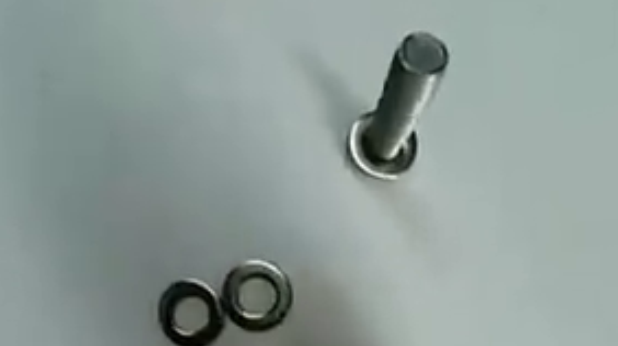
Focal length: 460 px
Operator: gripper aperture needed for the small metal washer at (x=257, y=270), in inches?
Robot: 0.8 in
